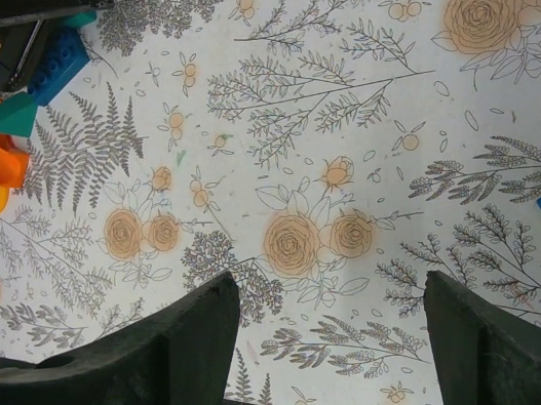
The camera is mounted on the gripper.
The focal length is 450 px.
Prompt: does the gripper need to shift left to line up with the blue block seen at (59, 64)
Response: Yep.

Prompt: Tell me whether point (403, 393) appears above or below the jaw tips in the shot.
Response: Below.

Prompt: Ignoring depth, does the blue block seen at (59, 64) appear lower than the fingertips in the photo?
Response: Nope.

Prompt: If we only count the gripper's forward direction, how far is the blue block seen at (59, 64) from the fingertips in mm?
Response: 241 mm.

